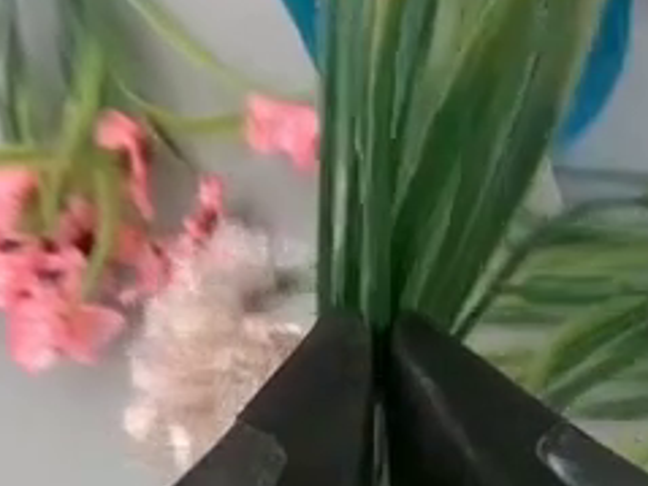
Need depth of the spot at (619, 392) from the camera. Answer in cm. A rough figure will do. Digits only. 23
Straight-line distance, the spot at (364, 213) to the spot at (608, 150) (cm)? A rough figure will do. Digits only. 17
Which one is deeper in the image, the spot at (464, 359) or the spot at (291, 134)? spot at (291, 134)
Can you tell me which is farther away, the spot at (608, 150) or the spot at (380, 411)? spot at (608, 150)
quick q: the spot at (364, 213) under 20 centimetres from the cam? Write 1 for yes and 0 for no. 1
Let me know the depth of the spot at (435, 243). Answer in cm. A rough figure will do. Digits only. 11
